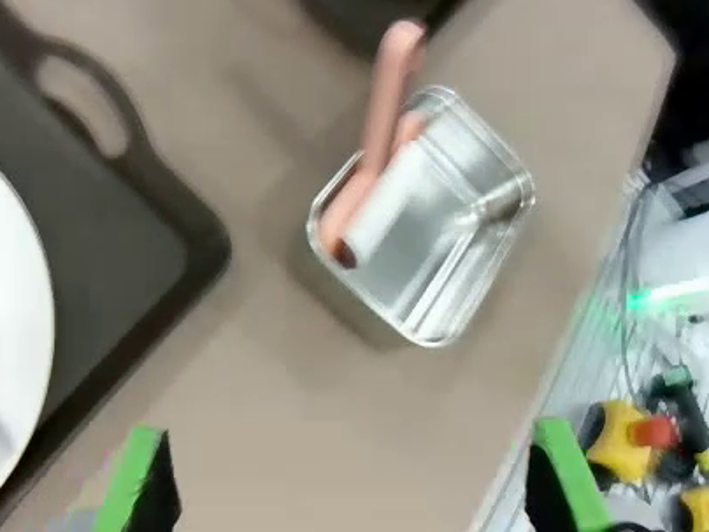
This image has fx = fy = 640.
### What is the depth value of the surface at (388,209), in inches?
The surface at (388,209) sits about 17.0 inches away.

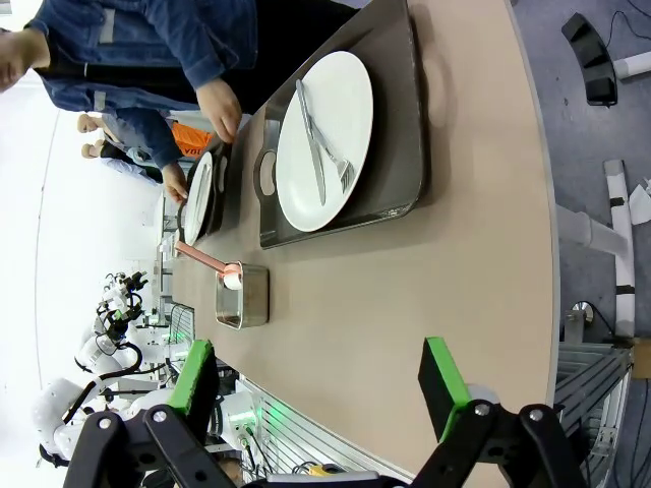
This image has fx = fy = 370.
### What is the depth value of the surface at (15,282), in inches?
The surface at (15,282) sits about 139.8 inches away.

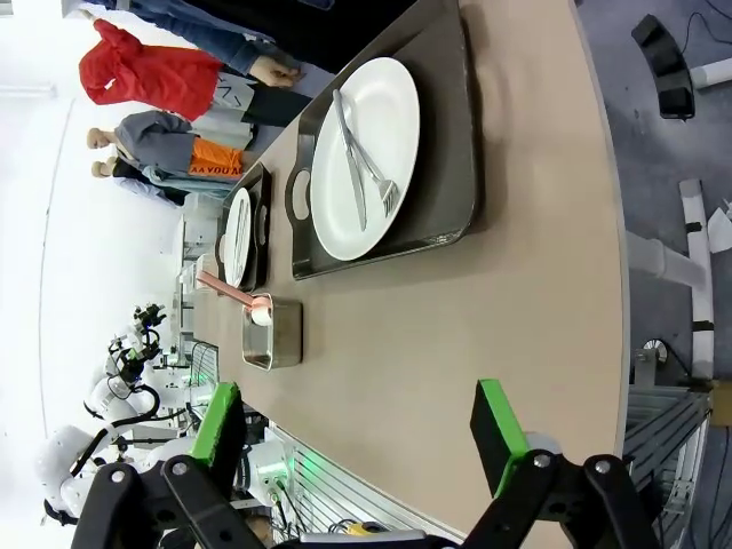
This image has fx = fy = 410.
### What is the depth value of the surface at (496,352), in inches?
The surface at (496,352) sits about 12.9 inches away.

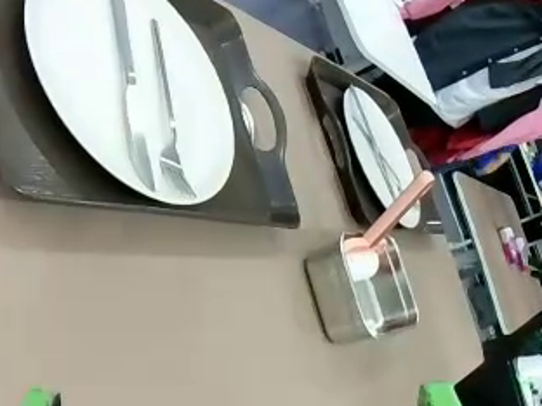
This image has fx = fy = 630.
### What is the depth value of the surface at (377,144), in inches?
The surface at (377,144) sits about 41.7 inches away.

